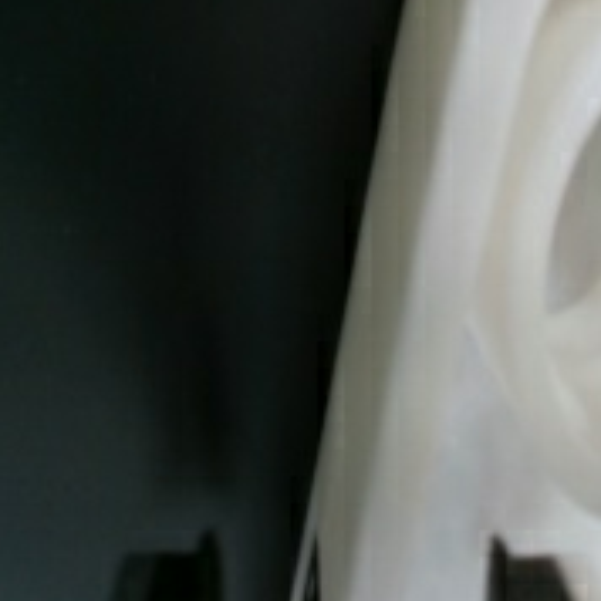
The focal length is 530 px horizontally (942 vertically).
A string stretched from pixel (x=302, y=484) to pixel (x=575, y=565) would measure 5.1cm.
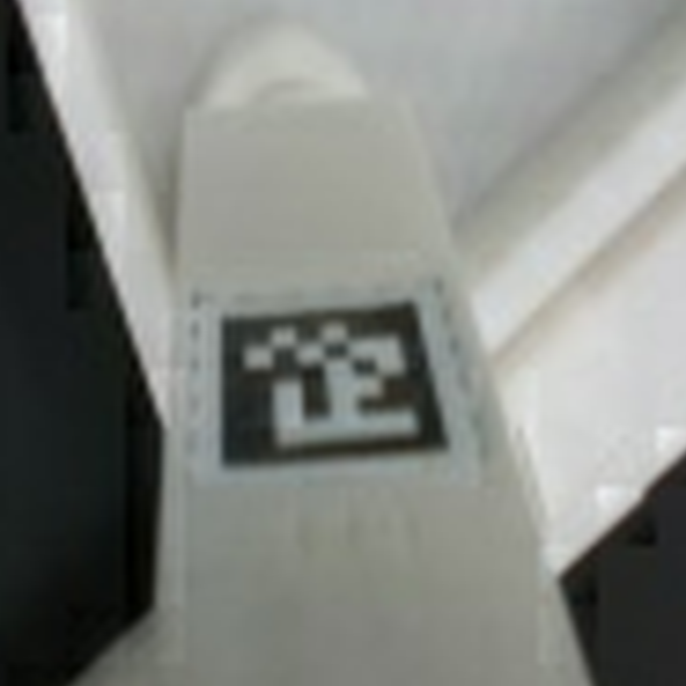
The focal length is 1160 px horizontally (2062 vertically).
A string stretched from pixel (x=527, y=269) to pixel (x=291, y=3) would measure 4.8cm.
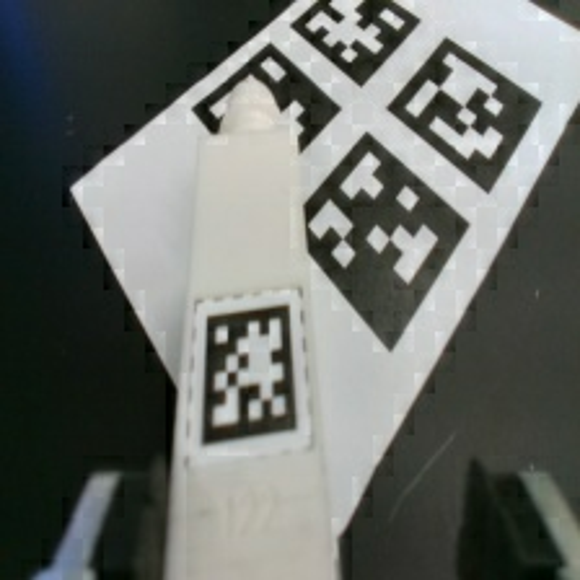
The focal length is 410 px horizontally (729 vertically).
A string stretched from pixel (x=125, y=273) to pixel (x=462, y=247) would measure 11.9cm.
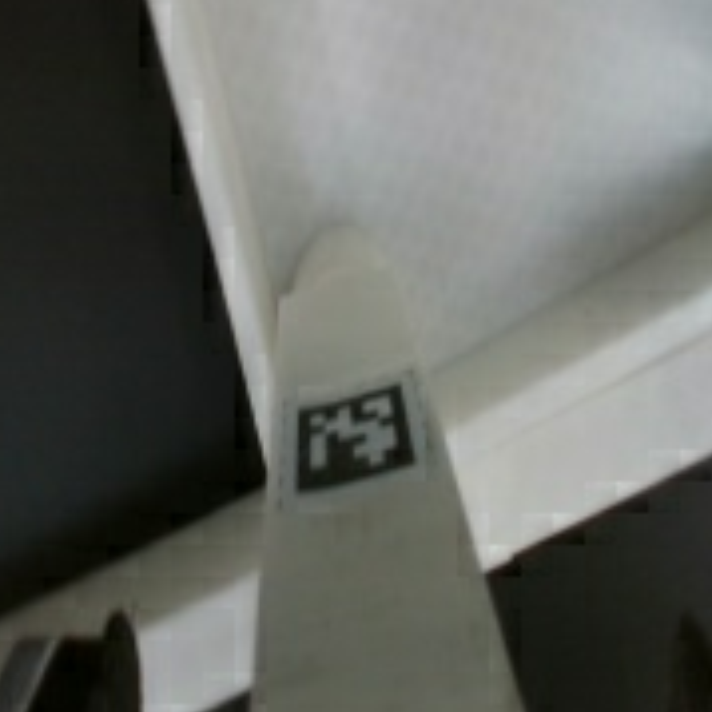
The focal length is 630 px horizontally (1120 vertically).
A string stretched from pixel (x=196, y=165) to pixel (x=73, y=220) would measure 5.2cm.
